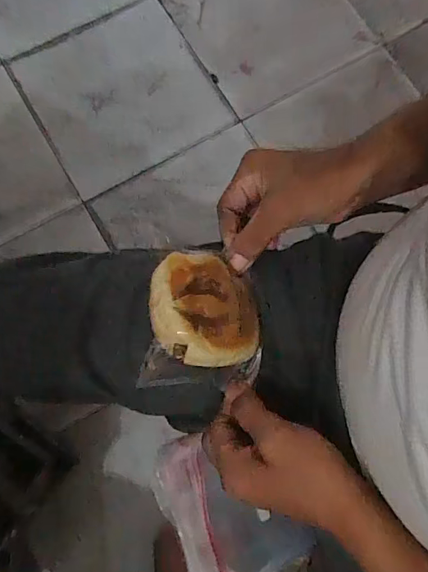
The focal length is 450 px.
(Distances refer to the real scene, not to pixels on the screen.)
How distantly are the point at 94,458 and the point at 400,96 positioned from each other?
1030 millimetres

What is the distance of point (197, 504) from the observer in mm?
431

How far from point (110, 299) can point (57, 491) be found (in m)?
0.55

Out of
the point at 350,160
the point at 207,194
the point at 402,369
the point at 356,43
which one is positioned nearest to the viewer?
the point at 402,369

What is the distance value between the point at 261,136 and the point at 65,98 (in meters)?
0.45

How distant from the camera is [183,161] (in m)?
1.00

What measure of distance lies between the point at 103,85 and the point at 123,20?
0.575 feet

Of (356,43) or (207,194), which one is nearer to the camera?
(207,194)

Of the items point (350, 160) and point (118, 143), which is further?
point (118, 143)

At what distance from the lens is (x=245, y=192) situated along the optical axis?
0.39 metres

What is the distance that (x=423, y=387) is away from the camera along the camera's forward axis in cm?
26.2

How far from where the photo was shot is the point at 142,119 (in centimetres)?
105.1

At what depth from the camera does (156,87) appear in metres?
1.04

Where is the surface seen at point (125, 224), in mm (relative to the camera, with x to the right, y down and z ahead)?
(-193, -132, 972)

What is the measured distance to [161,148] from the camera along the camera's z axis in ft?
3.49

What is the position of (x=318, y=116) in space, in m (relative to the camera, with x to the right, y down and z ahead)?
(0.240, -0.388, 1.057)

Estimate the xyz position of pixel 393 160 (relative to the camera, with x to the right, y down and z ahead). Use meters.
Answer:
(0.146, -0.102, 0.374)

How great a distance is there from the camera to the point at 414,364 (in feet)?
0.89

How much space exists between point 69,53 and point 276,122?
1.595 ft

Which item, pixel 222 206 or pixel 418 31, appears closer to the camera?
pixel 222 206

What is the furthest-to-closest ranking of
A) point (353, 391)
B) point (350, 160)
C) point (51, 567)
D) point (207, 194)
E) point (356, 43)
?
point (356, 43), point (207, 194), point (51, 567), point (350, 160), point (353, 391)

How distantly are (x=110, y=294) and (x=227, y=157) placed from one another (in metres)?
0.67

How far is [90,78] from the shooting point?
40.02 inches
